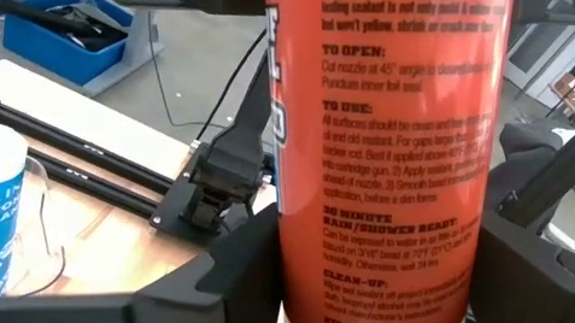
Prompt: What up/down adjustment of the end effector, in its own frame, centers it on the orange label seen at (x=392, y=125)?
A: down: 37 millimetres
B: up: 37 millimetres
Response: B

